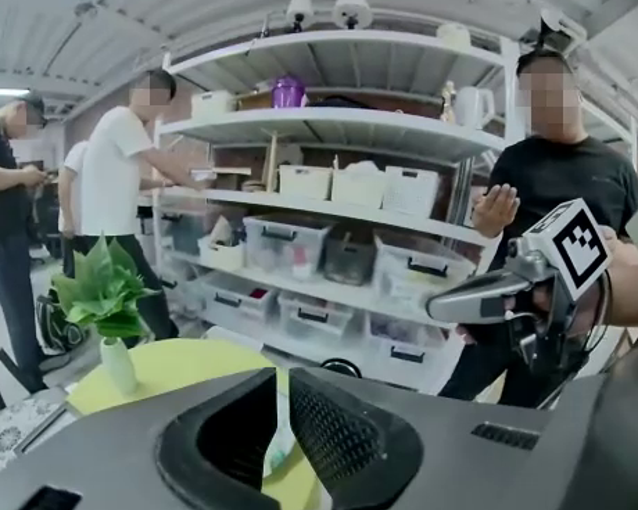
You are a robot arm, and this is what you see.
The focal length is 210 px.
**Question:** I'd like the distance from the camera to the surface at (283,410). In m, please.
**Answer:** 0.32 m

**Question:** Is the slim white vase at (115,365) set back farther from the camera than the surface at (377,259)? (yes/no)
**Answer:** no

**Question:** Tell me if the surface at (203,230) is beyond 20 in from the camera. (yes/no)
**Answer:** yes

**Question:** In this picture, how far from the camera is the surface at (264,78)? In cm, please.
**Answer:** 120 cm

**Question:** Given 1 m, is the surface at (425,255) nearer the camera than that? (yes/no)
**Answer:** yes

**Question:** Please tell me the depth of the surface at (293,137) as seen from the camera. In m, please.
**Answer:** 1.33 m

